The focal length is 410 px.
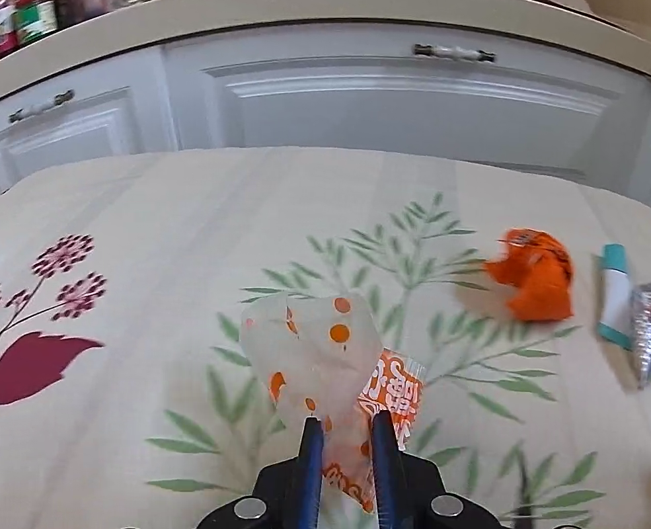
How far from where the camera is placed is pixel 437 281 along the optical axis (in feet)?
0.70

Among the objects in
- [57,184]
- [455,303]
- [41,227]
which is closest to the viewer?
[455,303]

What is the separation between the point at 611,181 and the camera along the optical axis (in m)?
0.63

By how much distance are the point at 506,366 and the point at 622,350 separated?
0.07 meters

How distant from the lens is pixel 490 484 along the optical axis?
0.12 metres

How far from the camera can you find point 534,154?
23.56 inches

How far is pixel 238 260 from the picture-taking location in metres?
0.24

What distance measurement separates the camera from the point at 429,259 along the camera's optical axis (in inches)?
9.02

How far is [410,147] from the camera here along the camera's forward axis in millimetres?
583

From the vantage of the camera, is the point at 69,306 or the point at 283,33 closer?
the point at 69,306

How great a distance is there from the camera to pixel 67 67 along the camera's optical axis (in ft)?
1.43

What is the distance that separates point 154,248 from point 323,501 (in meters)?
0.20

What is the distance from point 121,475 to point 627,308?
265 mm

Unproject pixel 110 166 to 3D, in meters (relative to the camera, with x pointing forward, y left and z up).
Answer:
(0.394, 0.235, 0.115)

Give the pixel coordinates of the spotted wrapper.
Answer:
(322, 362)

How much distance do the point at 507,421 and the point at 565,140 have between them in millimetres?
617

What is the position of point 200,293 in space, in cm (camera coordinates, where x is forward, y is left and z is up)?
(21.3, 6.8, -1.5)

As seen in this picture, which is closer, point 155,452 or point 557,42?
point 155,452
